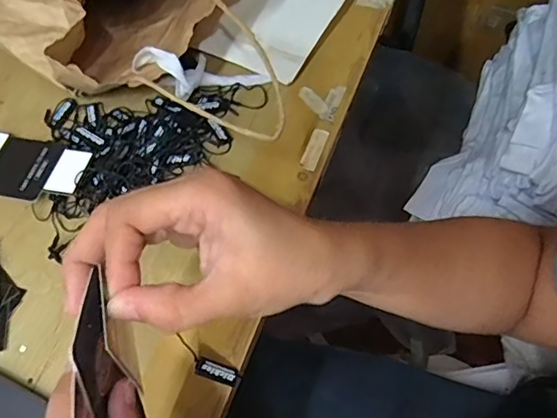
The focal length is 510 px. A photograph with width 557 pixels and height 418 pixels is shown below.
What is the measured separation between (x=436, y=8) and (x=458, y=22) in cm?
6.6

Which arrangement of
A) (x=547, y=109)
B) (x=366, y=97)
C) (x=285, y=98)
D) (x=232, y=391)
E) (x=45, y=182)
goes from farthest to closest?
(x=366, y=97) → (x=547, y=109) → (x=285, y=98) → (x=45, y=182) → (x=232, y=391)

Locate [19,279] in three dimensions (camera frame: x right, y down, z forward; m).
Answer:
(-0.166, 0.045, 0.329)

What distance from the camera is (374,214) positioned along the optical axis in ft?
3.085

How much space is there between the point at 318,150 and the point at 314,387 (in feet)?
0.767

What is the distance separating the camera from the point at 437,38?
1.169m

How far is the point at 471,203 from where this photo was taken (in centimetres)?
66.8

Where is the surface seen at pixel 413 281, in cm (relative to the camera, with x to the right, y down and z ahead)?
(7.2, 3.8, 27.9)

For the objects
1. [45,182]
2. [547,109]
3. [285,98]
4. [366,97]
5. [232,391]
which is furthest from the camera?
[366,97]

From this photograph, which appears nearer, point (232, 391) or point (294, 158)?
point (232, 391)

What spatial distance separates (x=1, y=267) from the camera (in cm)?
33.1

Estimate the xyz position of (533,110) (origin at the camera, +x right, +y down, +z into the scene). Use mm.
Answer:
(293, -115, 589)

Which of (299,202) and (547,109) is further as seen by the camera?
(547,109)

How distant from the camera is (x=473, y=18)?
109.5 cm

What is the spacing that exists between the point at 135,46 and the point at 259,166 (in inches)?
5.85

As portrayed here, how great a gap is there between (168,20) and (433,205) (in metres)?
0.447

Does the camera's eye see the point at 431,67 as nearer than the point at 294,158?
No

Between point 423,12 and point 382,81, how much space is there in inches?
8.17

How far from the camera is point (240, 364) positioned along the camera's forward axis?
0.997ft

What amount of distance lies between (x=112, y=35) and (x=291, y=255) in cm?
31.1

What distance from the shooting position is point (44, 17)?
37.6 centimetres

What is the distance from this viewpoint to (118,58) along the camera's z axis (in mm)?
410

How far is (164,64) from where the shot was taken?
357 mm
